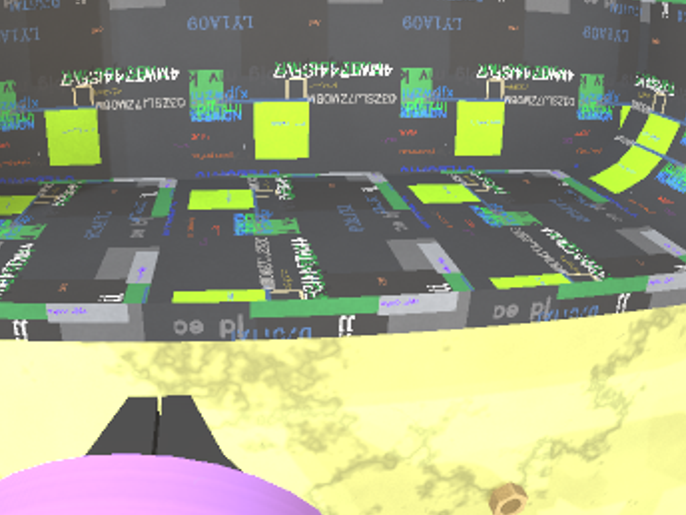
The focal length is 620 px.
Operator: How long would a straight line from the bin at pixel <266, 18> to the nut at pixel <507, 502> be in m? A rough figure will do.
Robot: 0.20 metres
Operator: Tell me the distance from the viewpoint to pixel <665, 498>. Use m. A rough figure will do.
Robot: 0.26 metres
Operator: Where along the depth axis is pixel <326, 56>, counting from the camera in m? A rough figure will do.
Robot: 0.15 metres
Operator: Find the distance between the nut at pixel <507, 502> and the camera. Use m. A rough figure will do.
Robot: 0.23 metres
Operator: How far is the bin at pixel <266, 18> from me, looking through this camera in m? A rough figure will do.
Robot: 0.14 metres
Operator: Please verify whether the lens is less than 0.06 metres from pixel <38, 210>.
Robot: no
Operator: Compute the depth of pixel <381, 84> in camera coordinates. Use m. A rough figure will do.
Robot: 0.15 metres
